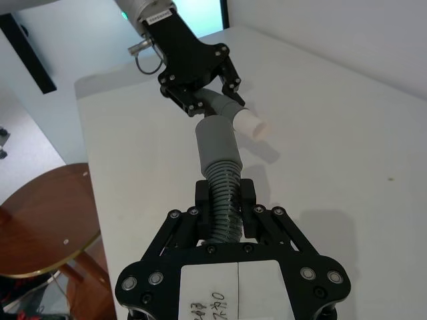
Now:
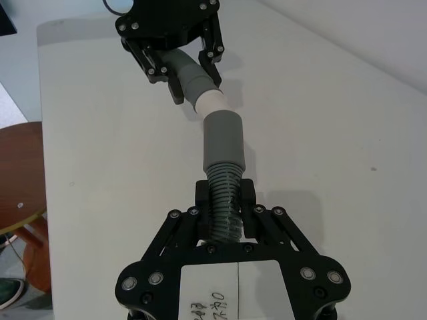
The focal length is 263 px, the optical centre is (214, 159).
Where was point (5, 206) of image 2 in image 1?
[54, 243]
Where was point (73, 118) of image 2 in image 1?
[110, 159]
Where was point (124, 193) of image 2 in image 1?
[161, 222]
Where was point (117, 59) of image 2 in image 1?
[143, 104]
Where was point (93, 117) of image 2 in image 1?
[127, 157]
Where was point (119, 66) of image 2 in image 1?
[146, 109]
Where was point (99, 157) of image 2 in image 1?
[137, 192]
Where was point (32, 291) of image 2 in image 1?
out of view
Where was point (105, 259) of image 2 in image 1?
hidden
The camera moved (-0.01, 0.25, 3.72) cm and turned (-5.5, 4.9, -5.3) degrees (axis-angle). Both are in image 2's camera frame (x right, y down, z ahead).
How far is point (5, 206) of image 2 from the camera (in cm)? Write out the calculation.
Same point in image 1: (54, 243)
Lens distortion: small
Without the rotation = (54, 243) rotated by (5.5, -4.9, 5.3) degrees = (19, 203)
Shift in x = 19 − 5 = 14 px
Pixels from centre = 19 − 214 = -195 px
Depth = (focal length × move right − pixels from centre × move ahead) / shift = (263 × (-0.01) − (-195) × 3.72) / 14 = (-2.63 − (-725.4)) / 14 = 722.77 / 14 = 51.6 cm
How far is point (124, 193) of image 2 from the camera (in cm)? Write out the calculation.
Same point in image 1: (161, 222)
Lens distortion: small
Without the rotation = (161, 222) rotated by (5.5, -4.9, 5.3) degrees = (134, 191)
Shift in x = 134 − 124 = 10 px
Pixels from centre = 134 − 214 = -80 px
Depth = (focal length × move right − pixels from centre × move ahead) / shift = (263 × (-0.01) − (-80) × 3.72) / 10 = (-2.63 − (-297.6)) / 10 = 294.97 / 10 = 29.5 cm
